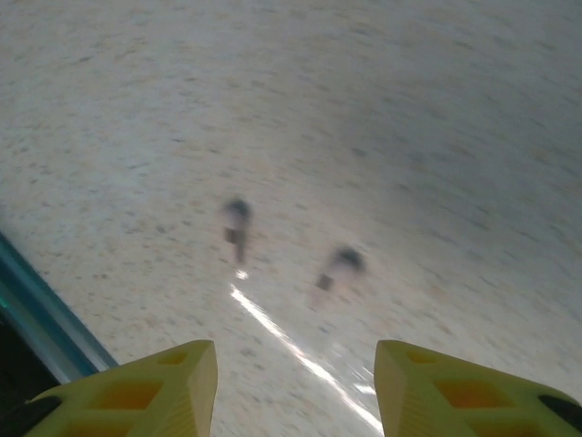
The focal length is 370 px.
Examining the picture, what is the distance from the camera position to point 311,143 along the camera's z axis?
0.628 feet

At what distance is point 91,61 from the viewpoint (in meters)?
0.230

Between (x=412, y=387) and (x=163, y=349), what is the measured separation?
7.44 inches

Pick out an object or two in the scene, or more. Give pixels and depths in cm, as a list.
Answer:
- speckled desk [411, 105]: 17.7 cm

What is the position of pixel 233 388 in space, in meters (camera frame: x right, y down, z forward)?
(-0.033, 0.097, 0.207)

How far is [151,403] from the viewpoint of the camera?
2.43 inches

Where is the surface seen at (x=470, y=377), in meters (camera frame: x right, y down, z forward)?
(0.035, 0.030, 0.070)

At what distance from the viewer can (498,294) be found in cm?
16.8

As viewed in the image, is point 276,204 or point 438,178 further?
point 276,204

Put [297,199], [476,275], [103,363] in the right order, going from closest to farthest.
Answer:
[476,275], [297,199], [103,363]

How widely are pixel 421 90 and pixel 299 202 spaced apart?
80 millimetres

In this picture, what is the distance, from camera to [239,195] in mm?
203

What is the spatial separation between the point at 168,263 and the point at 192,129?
0.080 metres

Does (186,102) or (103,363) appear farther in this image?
(103,363)

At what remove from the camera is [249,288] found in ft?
0.666

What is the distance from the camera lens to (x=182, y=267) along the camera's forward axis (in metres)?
0.215

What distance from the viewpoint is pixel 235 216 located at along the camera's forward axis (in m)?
0.204

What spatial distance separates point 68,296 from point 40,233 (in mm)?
47
